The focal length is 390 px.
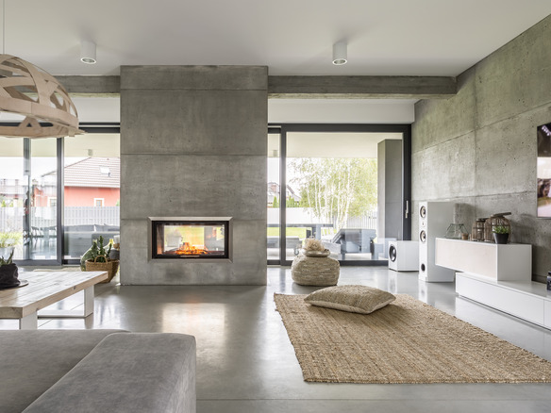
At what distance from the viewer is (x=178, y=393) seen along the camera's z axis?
1016 millimetres

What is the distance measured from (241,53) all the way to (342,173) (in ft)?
9.90

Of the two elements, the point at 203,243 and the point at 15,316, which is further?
the point at 203,243

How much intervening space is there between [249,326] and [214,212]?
2297 mm

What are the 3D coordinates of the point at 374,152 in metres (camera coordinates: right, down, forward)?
(1.79, -0.99, 7.23)

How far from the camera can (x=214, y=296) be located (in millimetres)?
4546

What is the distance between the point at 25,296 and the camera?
2.56m

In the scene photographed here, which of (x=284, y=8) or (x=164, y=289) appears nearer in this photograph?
(x=284, y=8)

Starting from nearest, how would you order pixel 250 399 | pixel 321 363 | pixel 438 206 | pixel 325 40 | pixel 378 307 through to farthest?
pixel 250 399
pixel 321 363
pixel 378 307
pixel 325 40
pixel 438 206

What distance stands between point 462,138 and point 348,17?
2.59 metres

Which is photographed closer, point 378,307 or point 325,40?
point 378,307

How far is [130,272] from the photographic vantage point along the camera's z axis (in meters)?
5.24

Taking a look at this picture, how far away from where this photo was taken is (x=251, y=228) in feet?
17.7

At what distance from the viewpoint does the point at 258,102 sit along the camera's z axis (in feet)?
17.7

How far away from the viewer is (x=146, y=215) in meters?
5.27

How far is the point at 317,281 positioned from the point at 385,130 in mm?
3397

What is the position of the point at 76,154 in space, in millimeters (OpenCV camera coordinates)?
(-3591, -946, 6842)

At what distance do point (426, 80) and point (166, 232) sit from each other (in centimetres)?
438

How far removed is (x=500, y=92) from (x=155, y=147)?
14.5 feet

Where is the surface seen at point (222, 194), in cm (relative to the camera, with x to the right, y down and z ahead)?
(-74, -16, 535)

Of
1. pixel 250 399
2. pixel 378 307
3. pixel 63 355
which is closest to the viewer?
pixel 63 355

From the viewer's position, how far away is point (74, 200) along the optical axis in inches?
268

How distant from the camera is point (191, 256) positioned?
5377mm
